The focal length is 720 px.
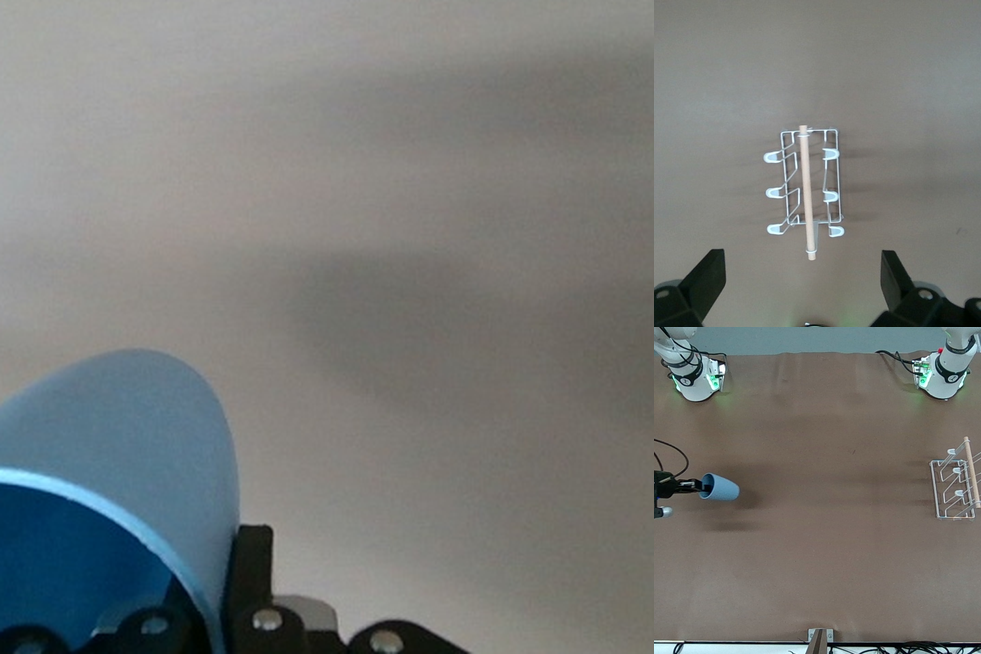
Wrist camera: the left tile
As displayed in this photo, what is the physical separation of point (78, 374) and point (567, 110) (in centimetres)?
20.5

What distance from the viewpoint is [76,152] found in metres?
0.434

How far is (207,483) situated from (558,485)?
22.8 cm

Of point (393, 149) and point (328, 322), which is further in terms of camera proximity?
point (328, 322)

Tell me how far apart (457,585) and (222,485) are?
0.270 metres

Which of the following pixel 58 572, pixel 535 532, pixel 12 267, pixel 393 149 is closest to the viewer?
pixel 58 572

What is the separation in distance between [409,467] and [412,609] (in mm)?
95

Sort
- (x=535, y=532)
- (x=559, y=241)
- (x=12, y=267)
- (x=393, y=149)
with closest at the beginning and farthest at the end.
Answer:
(x=559, y=241) → (x=393, y=149) → (x=535, y=532) → (x=12, y=267)

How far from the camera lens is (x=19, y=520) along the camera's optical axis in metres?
0.187

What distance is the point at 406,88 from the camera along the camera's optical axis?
0.304m

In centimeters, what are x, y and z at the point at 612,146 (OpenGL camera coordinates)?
(10.5, 6.7, -27.0)

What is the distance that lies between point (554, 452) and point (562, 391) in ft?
0.102

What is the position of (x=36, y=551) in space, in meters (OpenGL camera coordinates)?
(-0.078, -0.060, -0.188)

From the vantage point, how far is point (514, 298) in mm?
313

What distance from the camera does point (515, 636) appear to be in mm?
382

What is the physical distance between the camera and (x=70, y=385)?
159 mm

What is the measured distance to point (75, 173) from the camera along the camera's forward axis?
44.2cm

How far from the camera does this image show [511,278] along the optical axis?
310 millimetres

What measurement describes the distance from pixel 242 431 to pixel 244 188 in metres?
0.154

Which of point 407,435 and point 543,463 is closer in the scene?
point 543,463

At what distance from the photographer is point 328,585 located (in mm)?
449

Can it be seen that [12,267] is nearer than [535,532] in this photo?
No

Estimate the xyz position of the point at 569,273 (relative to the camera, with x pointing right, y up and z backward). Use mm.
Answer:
(97, 22, -296)
